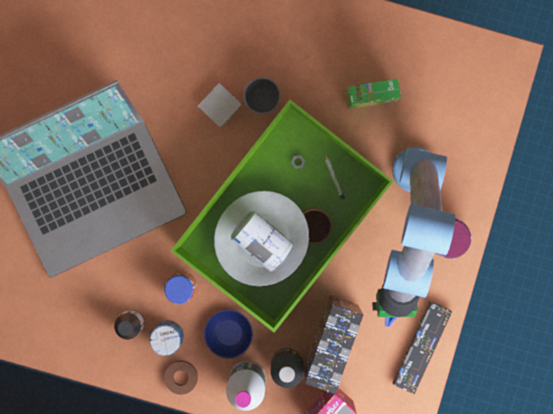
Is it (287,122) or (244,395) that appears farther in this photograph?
(287,122)

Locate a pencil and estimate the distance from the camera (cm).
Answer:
[334, 178], 311.4 cm

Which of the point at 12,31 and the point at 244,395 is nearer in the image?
the point at 244,395

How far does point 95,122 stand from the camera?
9.951 ft

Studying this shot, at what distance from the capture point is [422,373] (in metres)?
3.094

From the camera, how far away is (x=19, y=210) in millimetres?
3121

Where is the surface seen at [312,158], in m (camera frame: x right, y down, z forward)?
(0.074, -0.101, 3.122)

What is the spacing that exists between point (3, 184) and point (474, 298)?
1.328m

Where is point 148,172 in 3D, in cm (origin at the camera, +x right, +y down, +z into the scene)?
(-26.6, -7.2, 311.5)

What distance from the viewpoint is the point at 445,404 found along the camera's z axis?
3.848 metres

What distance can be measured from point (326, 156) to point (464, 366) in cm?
97.0

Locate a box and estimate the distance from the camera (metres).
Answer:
[219,105], 3.091 metres

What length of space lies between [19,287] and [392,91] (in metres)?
0.881

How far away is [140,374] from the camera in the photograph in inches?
123.55

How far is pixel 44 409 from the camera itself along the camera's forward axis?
3.412m

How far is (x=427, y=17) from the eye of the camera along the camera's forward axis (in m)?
3.116

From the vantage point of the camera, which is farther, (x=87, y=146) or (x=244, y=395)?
(x=87, y=146)

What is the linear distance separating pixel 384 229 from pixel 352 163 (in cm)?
15.4

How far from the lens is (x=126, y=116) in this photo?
3063mm
